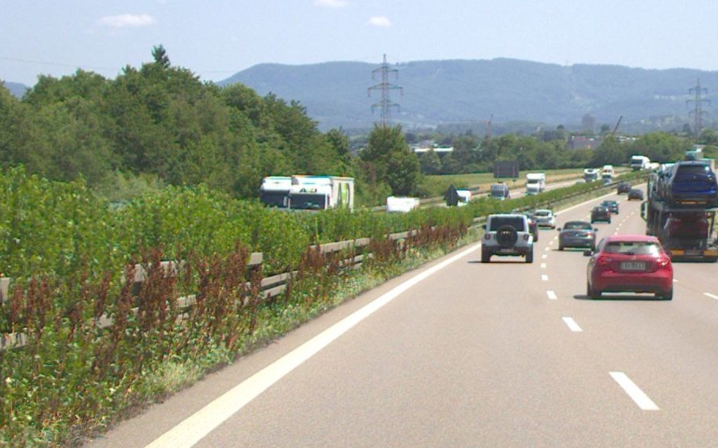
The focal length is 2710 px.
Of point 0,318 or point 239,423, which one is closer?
point 0,318

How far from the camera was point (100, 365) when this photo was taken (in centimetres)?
1990

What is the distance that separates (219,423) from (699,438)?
3.73 m

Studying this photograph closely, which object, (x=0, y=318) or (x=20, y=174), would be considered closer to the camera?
(x=0, y=318)

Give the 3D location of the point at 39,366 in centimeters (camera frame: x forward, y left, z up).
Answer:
(1852, 217, -96)

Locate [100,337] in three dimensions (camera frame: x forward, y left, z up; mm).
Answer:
(19333, 1834, -806)

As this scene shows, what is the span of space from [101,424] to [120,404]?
1.02m

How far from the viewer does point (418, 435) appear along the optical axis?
19.8 m

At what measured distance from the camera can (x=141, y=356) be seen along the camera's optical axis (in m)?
20.6

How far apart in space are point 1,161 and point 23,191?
75 cm

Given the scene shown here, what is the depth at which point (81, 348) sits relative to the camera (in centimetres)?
2000

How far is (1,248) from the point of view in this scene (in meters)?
17.9

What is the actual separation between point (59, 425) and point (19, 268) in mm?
1167

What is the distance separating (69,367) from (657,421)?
4812 millimetres

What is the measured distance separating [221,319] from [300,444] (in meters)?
9.49

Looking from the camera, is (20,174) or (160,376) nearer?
(20,174)

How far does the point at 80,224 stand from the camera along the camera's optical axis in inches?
857

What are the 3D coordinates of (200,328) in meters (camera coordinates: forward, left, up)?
(26.79, 1.56, -1.02)

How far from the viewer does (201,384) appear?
24.7 meters

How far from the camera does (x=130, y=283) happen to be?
23.8m

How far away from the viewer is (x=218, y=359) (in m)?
28.0

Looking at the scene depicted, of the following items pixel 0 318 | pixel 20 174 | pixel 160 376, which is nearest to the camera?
pixel 0 318

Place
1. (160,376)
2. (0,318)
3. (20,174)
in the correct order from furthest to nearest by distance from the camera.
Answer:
(160,376)
(20,174)
(0,318)
